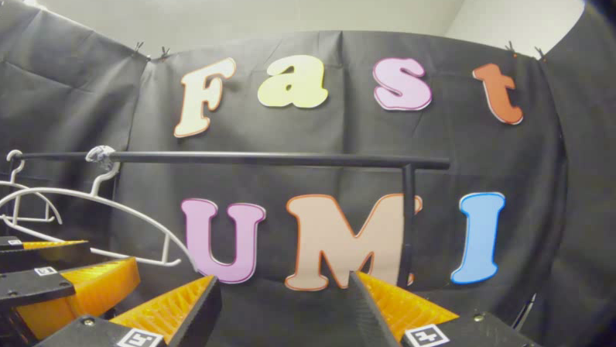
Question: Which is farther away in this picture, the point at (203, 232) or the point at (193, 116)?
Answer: Of the point at (203, 232) and the point at (193, 116), the more distant from the viewpoint is the point at (193, 116).

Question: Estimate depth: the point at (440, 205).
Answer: The picture puts the point at (440, 205) at a depth of 604 millimeters.

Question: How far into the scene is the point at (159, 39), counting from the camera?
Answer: In camera coordinates, the point at (159, 39) has a depth of 1033 millimeters.

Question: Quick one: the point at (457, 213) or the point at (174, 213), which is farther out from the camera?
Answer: Between the point at (174, 213) and the point at (457, 213), the object deeper in the scene is the point at (174, 213).

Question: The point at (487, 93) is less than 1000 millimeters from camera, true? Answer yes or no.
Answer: yes

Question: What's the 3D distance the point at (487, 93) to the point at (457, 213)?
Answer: The actual distance between the point at (487, 93) and the point at (457, 213) is close to 496 millimeters.

